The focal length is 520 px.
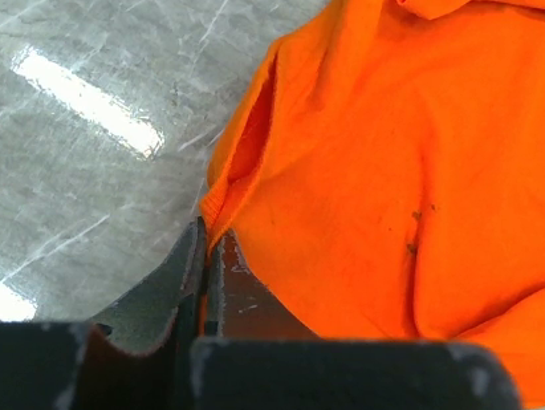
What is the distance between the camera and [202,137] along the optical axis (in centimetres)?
27.2

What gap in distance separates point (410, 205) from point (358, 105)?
65mm

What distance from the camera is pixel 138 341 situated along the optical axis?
0.233ft

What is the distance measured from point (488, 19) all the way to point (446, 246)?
14.4 centimetres

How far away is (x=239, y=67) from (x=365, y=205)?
10.4 centimetres

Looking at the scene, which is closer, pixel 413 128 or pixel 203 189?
pixel 203 189

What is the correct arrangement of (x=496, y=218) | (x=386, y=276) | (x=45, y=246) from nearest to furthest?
(x=45, y=246)
(x=386, y=276)
(x=496, y=218)

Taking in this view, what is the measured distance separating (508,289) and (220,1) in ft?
0.788

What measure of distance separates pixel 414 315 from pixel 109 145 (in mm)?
191

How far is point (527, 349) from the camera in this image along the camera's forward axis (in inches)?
12.04

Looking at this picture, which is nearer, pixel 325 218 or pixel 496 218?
pixel 325 218

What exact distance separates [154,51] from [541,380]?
0.290m

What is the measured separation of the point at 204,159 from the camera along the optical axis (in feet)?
0.896

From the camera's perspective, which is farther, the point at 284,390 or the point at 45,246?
the point at 45,246

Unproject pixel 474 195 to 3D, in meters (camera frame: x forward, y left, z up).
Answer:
(0.321, -0.121, 0.006)

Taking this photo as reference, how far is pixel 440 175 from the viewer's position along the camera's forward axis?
31.0cm

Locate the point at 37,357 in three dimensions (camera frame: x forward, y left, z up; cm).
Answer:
(3.2, 1.5, -1.0)

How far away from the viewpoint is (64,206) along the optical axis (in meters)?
0.250

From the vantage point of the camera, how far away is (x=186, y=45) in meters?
0.268

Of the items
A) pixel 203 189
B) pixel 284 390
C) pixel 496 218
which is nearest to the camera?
pixel 284 390

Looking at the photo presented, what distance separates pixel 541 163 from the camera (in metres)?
0.342

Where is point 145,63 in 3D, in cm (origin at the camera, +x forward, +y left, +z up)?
(26.1, 6.6, 7.4)

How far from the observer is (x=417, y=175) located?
30.8cm
